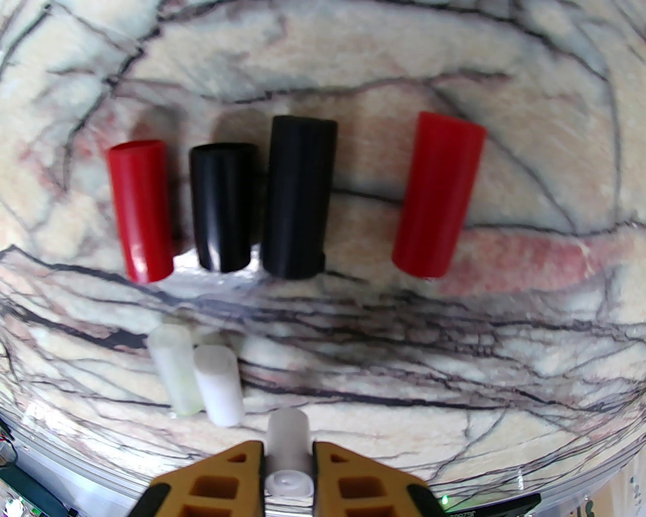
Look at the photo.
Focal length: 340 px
Along the camera's left-right direction, which way would the white cap seen at x=216, y=363 have to move to get farther from the red cap seen at x=449, y=144: left or right?
left
Suppose the red cap seen at x=449, y=144 is centered in the frame; which way should the camera turn to center the white cap seen at x=216, y=363 instead, left or right?
left
Under the convention that brightness falls off with distance from the lens in a depth image, which object shows up more brightly, the white cap seen at x=216, y=363 or the red cap seen at x=449, y=144?
the red cap
Assuming the white cap seen at x=216, y=363 and the red cap seen at x=449, y=144 were identical in real size, which would cover more pixels, the red cap seen at x=449, y=144 or the white cap seen at x=216, y=363?
the red cap
